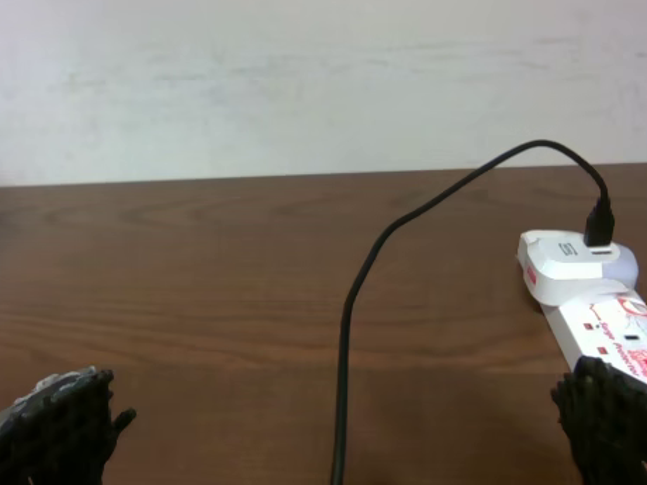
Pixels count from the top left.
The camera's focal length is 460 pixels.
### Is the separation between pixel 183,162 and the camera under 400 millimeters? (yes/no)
no

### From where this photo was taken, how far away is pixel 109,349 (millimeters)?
around 366 millimeters

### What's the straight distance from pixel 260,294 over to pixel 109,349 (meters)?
around 0.130 meters

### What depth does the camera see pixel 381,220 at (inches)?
around 19.5 inches

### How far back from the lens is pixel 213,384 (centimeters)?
around 32.3 centimeters

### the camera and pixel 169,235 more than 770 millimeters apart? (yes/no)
no

